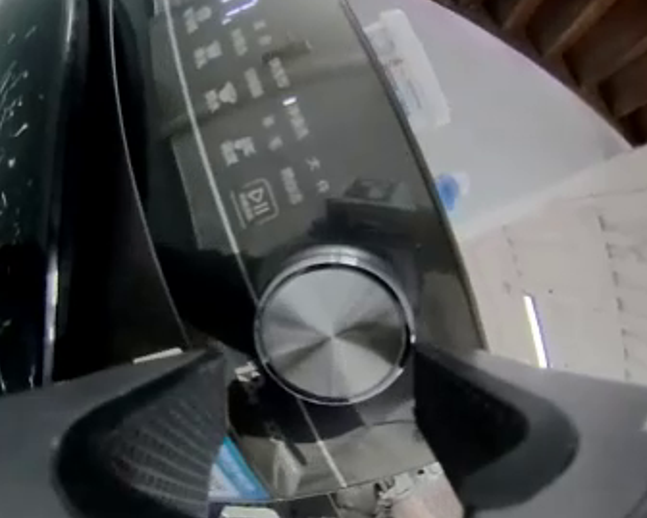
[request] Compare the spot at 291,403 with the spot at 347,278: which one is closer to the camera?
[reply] the spot at 347,278
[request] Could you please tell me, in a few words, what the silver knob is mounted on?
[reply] A glossy dark control panel
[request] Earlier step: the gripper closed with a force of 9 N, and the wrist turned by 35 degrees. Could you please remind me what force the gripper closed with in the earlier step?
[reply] The gripper closed with a force of 9 N.
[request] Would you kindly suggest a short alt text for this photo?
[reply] Gripper around an appliance's silver knob
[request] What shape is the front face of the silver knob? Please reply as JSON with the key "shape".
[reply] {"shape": "circle"}
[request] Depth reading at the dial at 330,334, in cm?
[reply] 11.4 cm
